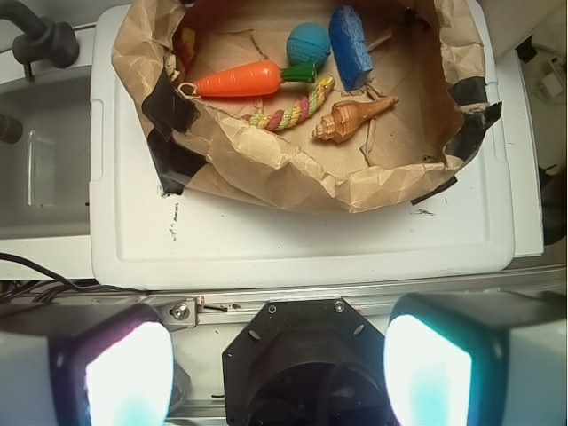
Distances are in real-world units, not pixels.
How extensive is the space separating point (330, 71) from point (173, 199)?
19.2 centimetres

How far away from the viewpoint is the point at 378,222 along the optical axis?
10.54 inches

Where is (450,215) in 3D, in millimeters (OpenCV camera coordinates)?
(171, -2, 270)

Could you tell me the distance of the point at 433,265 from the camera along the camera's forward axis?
0.27 meters

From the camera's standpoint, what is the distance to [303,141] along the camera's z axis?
0.27 m

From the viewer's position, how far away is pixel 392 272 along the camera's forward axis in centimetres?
26.6

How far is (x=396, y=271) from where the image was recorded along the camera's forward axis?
266 mm

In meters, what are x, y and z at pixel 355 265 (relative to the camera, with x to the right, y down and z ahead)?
(0.078, 0.044, 0.266)

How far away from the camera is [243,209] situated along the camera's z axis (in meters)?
0.27

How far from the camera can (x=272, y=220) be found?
0.885ft

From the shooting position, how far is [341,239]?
0.27 meters
